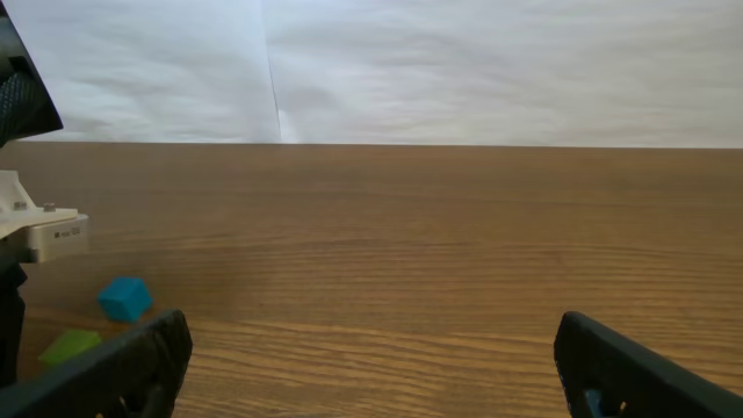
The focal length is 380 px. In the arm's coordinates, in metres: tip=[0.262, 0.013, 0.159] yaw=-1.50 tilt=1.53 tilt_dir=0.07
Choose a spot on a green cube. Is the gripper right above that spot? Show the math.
Green cube: pixel (76, 341)
Where the gripper would land: below the picture
Error right in the picture ≈ -0.225 m
Error up in the picture ≈ 0.117 m
Picture right, in the arm's axes = (cos(yaw), sin(yaw)) = (cos(-1.50), sin(-1.50)) = (0.071, -0.997)
Picture up, in the arm's axes = (-sin(yaw), cos(yaw)) = (0.997, 0.071)
Move = error right * picture right + error up * picture up = -0.225 * (0.071, -0.997) + 0.117 * (0.997, 0.071) = (0.101, 0.233) m
Target = tip + move = (0.262, 0.013) + (0.101, 0.233) = (0.363, 0.246) m
Length of the move = sqrt(0.101^2 + 0.233^2) = 0.254 m
Lined up (within 0.02 m)? 0.254 >= 0.02, so no
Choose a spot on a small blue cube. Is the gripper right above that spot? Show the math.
Small blue cube: pixel (124, 301)
Where the gripper would land: below the picture
Error right in the picture ≈ -0.216 m
Error up in the picture ≈ 0.163 m
Picture right, in the arm's axes = (cos(yaw), sin(yaw)) = (cos(-1.50), sin(-1.50)) = (0.071, -0.997)
Picture up, in the arm's axes = (-sin(yaw), cos(yaw)) = (0.997, 0.071)
Move = error right * picture right + error up * picture up = -0.216 * (0.071, -0.997) + 0.163 * (0.997, 0.071) = (0.147, 0.227) m
Target = tip + move = (0.262, 0.013) + (0.147, 0.227) = (0.409, 0.240) m
Length of the move = sqrt(0.147^2 + 0.227^2) = 0.270 m
Lined up (within 0.02 m)? 0.270 >= 0.02, so no
